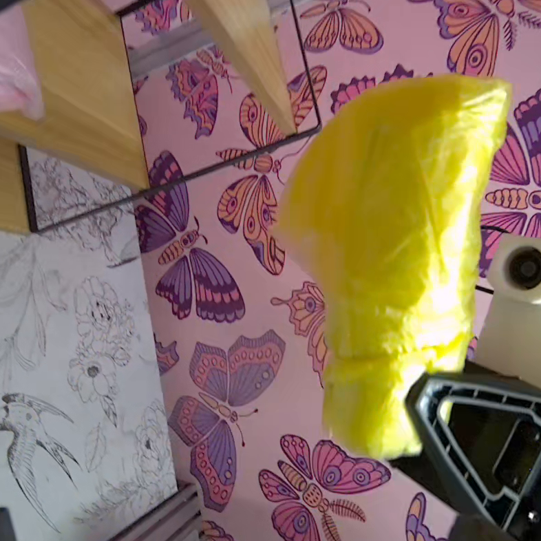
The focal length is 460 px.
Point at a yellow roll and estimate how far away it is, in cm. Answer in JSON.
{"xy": [378, 228], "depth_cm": 17.2}
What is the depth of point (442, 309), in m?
0.173
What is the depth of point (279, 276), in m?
0.774
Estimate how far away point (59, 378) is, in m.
0.565
